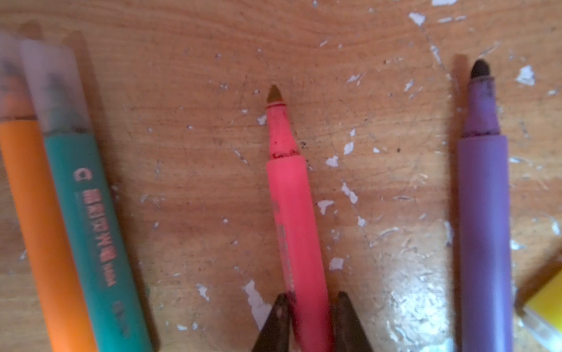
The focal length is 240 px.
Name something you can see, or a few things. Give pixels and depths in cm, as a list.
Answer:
- orange pen (42,223): 10.5 cm
- purple pen (483,223): 7.5 cm
- pink-red pen (292,201): 8.6 cm
- green pen (95,241): 10.3 cm
- wooden table (190,58): 10.5 cm

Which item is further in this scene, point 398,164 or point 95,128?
point 95,128

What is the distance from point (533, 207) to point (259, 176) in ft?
0.355

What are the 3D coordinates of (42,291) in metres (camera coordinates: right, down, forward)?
(-0.091, 0.042, 0.105)

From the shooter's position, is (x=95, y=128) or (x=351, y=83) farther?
(x=95, y=128)

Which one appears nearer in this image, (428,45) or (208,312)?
(428,45)

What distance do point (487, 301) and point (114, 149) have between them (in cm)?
15.8

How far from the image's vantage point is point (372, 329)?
0.312 ft

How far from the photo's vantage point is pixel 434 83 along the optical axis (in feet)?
0.283

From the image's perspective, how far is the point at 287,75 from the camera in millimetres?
97

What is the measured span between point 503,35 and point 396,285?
0.330 feet

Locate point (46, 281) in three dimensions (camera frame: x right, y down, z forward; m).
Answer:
(-0.089, 0.038, 0.105)

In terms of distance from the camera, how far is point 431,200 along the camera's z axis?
0.089m

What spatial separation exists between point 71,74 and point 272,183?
9.8cm

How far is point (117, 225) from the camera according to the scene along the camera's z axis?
0.110m

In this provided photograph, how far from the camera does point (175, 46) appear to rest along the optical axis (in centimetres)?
10.6

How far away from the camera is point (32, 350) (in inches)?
4.98

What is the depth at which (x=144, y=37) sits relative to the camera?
0.109 m
